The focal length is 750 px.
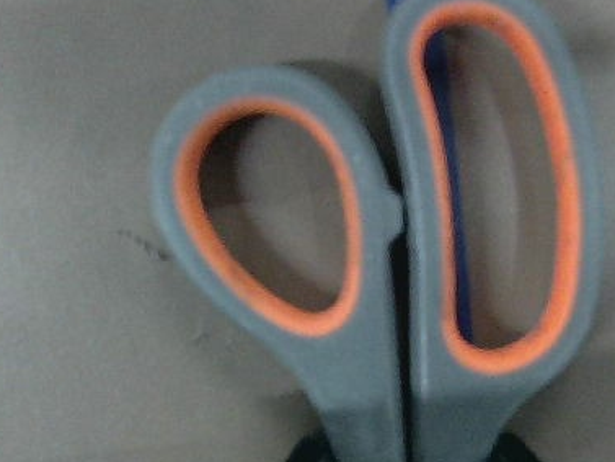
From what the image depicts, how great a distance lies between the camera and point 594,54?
144mm

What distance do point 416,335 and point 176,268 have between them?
0.049 meters

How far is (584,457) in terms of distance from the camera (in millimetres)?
144

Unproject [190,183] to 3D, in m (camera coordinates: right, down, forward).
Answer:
(-0.021, -0.008, 0.137)

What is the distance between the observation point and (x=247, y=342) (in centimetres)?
14.7

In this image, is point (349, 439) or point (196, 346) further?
point (196, 346)

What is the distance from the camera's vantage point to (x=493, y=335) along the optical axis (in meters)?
0.146

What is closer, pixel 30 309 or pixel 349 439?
pixel 349 439

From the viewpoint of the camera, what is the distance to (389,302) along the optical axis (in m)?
0.127

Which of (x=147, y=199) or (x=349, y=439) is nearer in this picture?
(x=349, y=439)

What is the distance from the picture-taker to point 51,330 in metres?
0.148

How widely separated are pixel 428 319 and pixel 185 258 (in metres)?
0.043

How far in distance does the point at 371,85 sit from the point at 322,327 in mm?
49

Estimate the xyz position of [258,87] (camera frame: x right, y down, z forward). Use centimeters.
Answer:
(-0.8, -2.5, 13.4)

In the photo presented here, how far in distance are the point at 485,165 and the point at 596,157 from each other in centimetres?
2.1

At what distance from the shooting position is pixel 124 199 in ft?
0.485

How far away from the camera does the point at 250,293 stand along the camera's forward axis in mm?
131

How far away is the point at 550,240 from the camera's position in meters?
0.145

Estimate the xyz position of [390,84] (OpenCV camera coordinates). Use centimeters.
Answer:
(1.5, -2.6, 13.4)

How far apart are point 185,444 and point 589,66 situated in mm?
107
